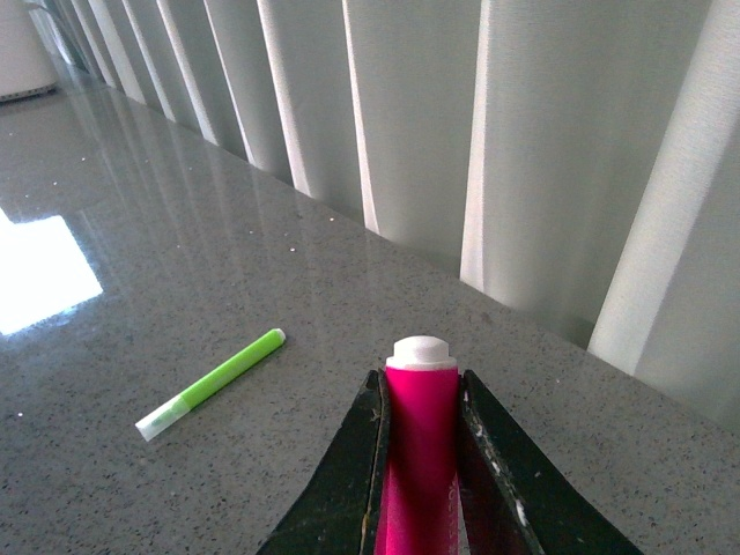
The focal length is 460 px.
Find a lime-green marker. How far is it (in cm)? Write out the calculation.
Position in the image: (245, 359)
Edges: (141, 432), (282, 331)
Apparent size = √((282 - 141)² + (432 - 331)²) = 173 px
True size ≈ 13.2 cm
Depth = focal length · true size / apparent size = 460 · 13.2 / 173 = 35.1 cm
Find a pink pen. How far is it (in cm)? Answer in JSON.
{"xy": [420, 486], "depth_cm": 8.9}
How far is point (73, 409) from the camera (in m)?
0.369
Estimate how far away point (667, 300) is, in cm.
29.8
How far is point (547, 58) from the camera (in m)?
0.306
